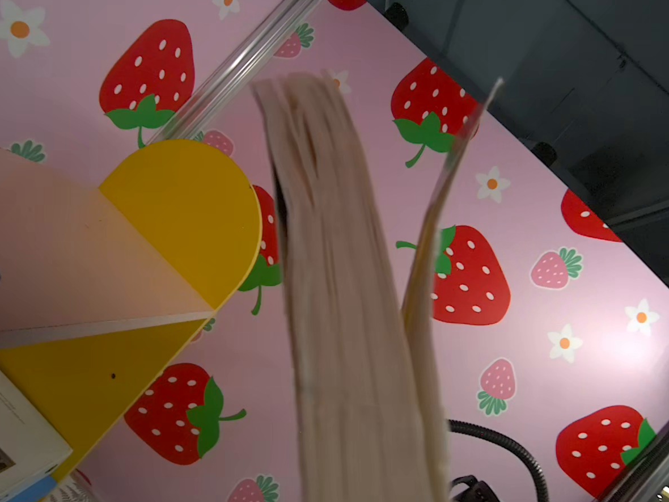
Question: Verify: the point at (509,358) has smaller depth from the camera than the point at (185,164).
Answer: No

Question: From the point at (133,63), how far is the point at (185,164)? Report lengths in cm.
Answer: About 23.7 cm

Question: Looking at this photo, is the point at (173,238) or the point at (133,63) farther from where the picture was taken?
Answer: The point at (133,63)

